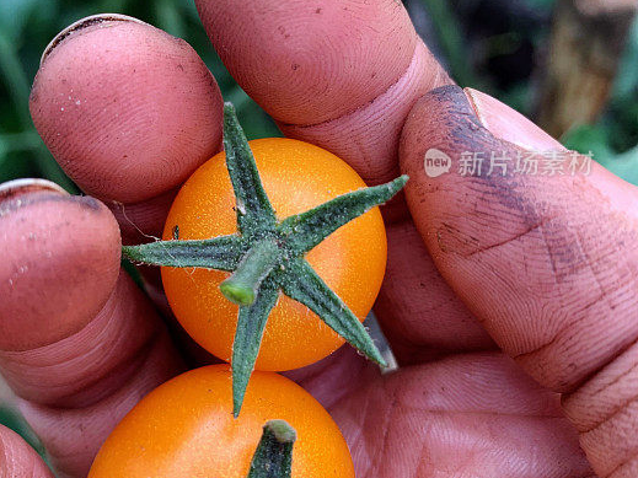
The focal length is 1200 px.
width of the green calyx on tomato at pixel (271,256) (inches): 1.2
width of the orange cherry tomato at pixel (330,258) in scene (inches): 1.0
